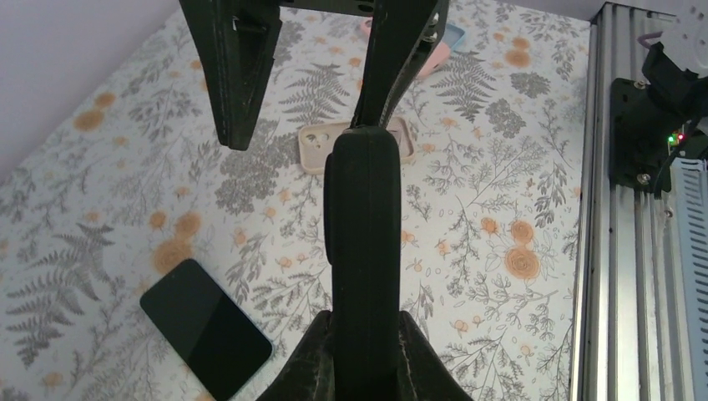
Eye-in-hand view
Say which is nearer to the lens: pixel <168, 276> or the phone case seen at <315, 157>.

Pixel <168, 276>, I think.

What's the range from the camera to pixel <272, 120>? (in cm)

Estimated at 51.5 cm.

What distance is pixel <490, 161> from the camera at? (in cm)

48.5 cm or so.

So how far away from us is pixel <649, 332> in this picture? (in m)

I'd estimate 0.376 m.

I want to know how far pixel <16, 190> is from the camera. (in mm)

It's roughly 452 mm from the lens.

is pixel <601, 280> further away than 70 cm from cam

no

